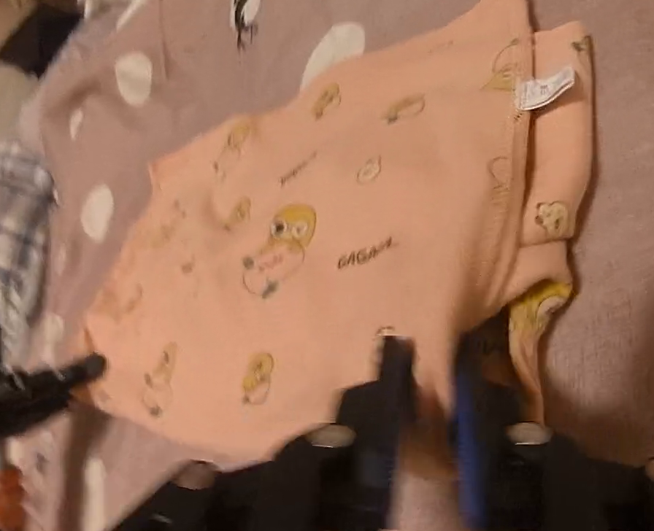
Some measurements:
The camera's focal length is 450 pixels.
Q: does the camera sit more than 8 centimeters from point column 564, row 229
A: Yes
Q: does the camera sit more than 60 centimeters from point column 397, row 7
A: No
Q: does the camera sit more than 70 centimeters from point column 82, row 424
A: No
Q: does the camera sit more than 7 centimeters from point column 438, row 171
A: Yes
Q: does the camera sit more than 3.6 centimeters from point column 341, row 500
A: Yes
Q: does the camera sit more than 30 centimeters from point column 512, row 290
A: No
